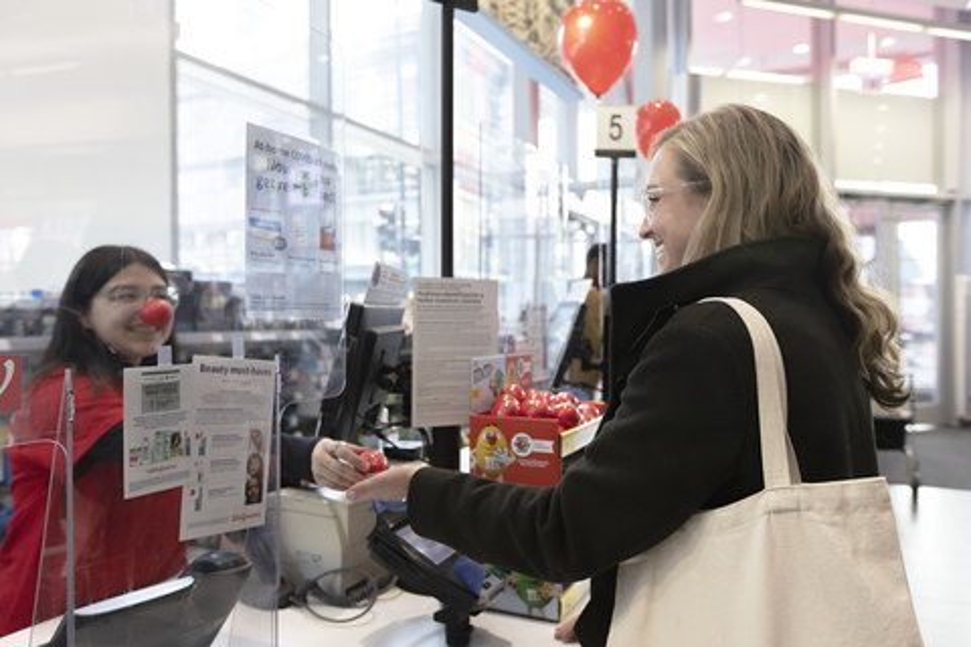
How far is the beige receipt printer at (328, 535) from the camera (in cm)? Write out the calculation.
Edge pixels: (281, 572), (387, 572)
Actual size ≈ 24.6 cm
Apparent size = 387 − 281 = 106 px
Focal length ≈ 660 px
Distance from the camera = focal length × actual size / apparent size = 660 × 24.6 / 106 = 153.2 cm
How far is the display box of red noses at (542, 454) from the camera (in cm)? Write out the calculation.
Edge pixels: (469, 434), (594, 438)
Actual size ≈ 27.1 cm
Apparent size = √((594 − 469)² + (438 − 434)²) = 125 px
Distance from the camera = focal length × actual size / apparent size = 660 × 27.1 / 125 = 143.1 cm
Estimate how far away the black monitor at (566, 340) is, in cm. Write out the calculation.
Edge pixels: (571, 301), (553, 388)
Actual size ≈ 39.4 cm
Apparent size = √((571 − 553)² + (388 − 301)²) = 89 px
Distance from the camera = focal length × actual size / apparent size = 660 × 39.4 / 89 = 292.2 cm
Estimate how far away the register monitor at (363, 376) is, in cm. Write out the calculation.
Edge pixels: (382, 305), (343, 440)
Actual size ≈ 36.3 cm
Apparent size = √((382 − 343)² + (440 − 305)²) = 141 px
Distance from the camera = focal length × actual size / apparent size = 660 × 36.3 / 141 = 169.9 cm
